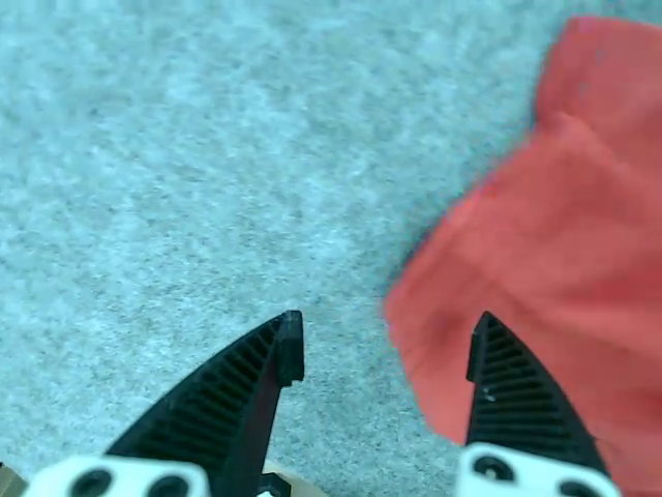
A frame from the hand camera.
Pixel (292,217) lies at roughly 160 millimeters from the camera.
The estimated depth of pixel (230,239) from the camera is 164 millimeters.
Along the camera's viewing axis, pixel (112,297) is 175 millimeters out.
